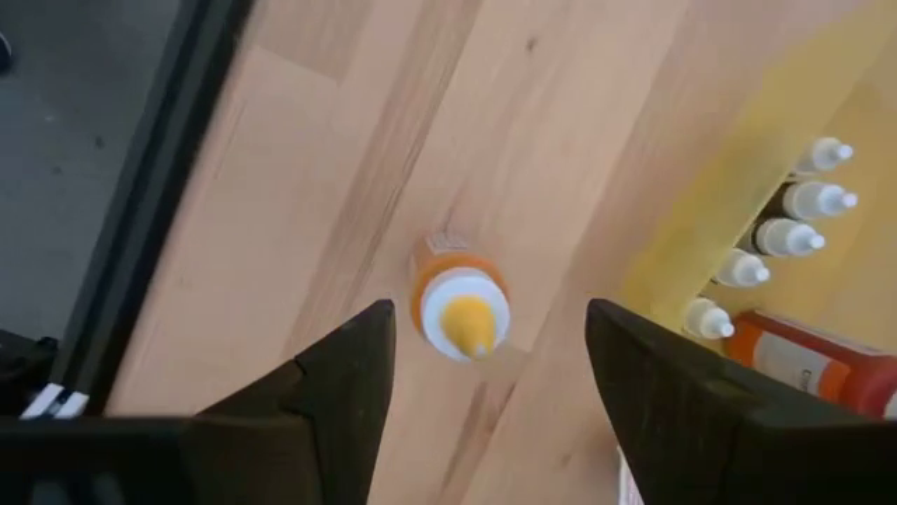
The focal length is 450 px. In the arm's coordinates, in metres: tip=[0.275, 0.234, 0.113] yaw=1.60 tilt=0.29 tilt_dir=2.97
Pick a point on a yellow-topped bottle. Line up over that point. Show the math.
Yellow-topped bottle: pixel (460, 309)
Spot straight below the gripper: (481, 312)
Gap right in the picture ~ -0.006 m
Gap up in the picture ~ 0.000 m
Picture right, in the arm's axes = (cos(yaw), sin(yaw)) = (cos(1.60), sin(1.60)) = (-0.029, 1.000)
Picture up, in the arm's axes = (-sin(yaw), cos(yaw)) = (-1.000, -0.029)
Move = gap right * picture right + gap up * picture up = -0.006 * (-0.029, 1.000) + 0.000 * (-1.000, -0.029) = (0.000, -0.006) m
New position = tip + move = (0.275, 0.234) + (0.000, -0.006) = (0.275, 0.228) m
Length of the move = sqrt(0.000**2 + (-0.006)**2) = 0.006 m
Lined up before the move (within 0.02 m)? 0.006 < 0.02, so yes
